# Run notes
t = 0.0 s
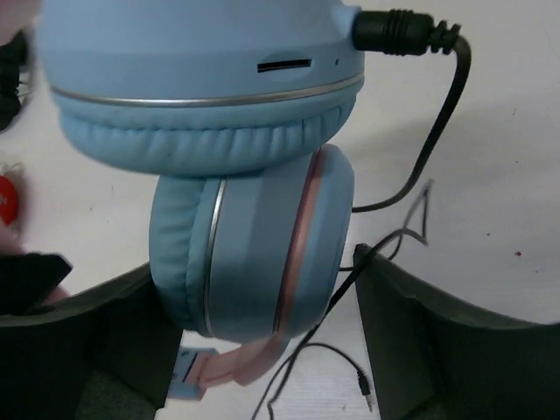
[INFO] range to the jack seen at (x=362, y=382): 313 millimeters.
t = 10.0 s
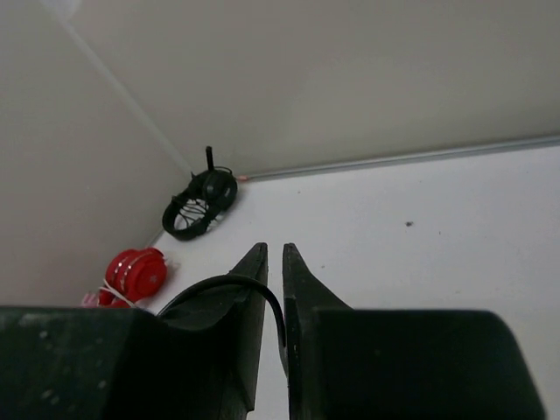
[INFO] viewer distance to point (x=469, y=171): 518 millimeters.
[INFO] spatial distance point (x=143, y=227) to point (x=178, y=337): 898 millimeters.
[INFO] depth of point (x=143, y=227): 874 millimeters.
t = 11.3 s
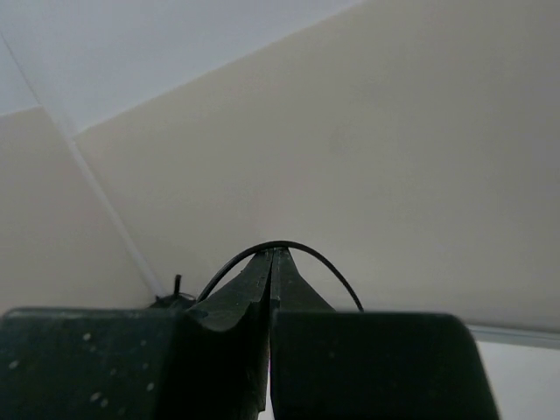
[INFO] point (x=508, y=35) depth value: 384 millimeters.
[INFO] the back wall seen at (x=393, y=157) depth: 511 millimeters.
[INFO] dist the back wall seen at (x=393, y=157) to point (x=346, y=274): 257 millimeters.
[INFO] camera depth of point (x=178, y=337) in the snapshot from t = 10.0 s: 50 millimeters.
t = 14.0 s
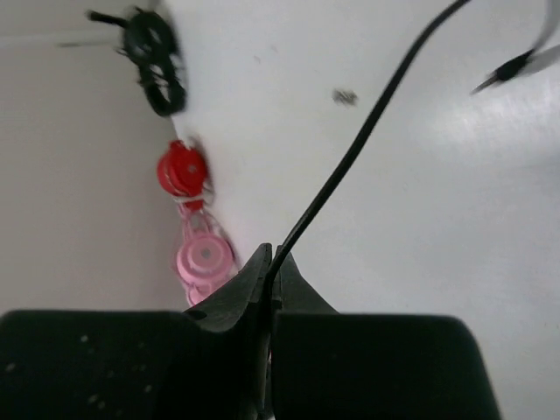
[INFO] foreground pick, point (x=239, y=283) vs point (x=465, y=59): Point (x=239, y=283).
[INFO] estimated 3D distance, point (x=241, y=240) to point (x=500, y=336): 445 millimeters.
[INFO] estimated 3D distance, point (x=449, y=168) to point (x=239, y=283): 195 millimeters.
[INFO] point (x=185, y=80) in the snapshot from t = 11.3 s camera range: 602 millimeters.
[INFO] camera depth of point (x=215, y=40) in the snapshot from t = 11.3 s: 541 millimeters.
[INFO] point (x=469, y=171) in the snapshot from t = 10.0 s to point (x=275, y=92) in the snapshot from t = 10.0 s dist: 377 millimeters.
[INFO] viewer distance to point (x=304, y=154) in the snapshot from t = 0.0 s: 91 millimeters.
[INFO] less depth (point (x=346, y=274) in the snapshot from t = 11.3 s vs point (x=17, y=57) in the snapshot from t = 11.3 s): Point (x=346, y=274) in the snapshot from t = 11.3 s.
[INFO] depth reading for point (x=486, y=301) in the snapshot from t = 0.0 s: 284 millimeters.
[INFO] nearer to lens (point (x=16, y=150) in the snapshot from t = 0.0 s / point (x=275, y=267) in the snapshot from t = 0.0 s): Point (x=275, y=267) in the snapshot from t = 0.0 s.
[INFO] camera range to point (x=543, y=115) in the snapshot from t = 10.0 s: 502 millimeters.
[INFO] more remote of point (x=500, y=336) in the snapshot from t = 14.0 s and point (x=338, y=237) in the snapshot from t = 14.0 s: Point (x=338, y=237) in the snapshot from t = 14.0 s.
